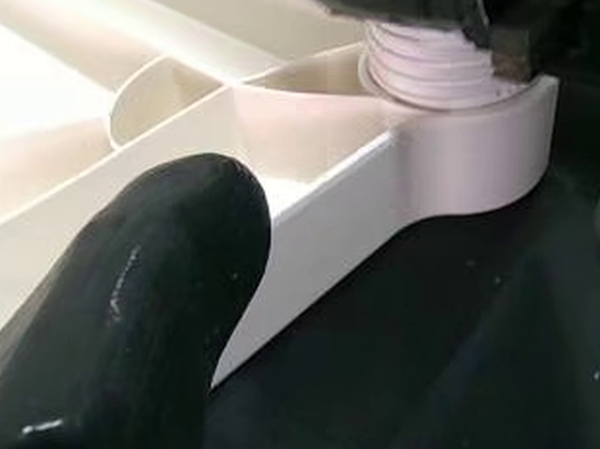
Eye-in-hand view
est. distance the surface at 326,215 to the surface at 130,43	0.124 m
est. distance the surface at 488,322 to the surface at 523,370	0.017 m
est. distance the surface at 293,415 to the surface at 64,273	0.121 m
